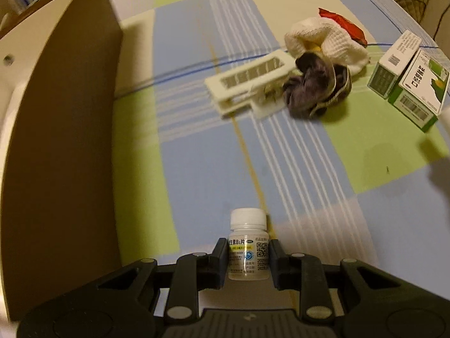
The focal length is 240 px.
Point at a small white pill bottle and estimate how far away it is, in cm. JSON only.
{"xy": [249, 238], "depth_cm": 13.6}
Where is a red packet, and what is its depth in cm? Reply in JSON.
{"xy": [355, 33], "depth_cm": 21.7}
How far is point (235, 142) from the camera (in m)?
0.196
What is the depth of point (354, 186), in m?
0.183
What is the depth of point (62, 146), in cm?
11.3
